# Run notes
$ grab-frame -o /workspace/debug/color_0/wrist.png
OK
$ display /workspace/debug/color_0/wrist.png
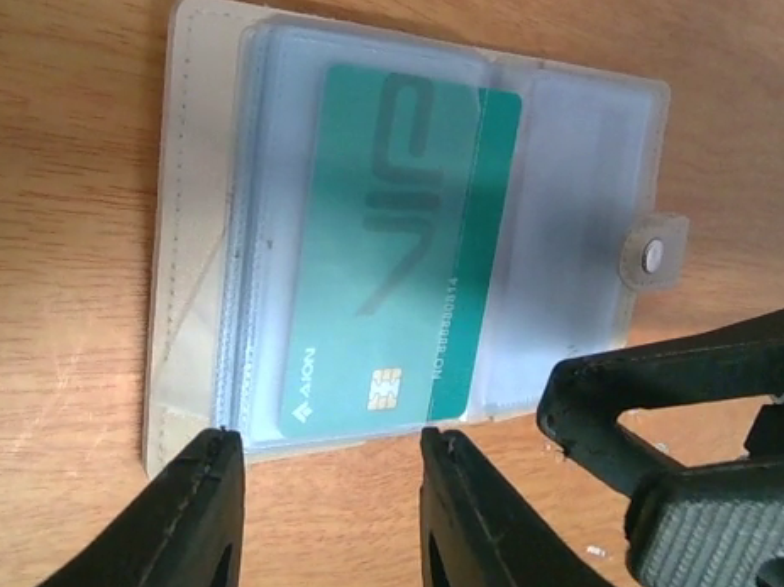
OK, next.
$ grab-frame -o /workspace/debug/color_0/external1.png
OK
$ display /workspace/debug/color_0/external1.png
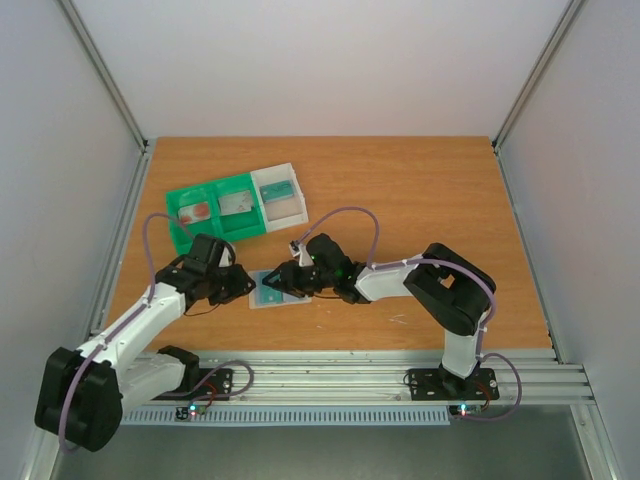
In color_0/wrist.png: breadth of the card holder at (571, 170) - 0.098 m
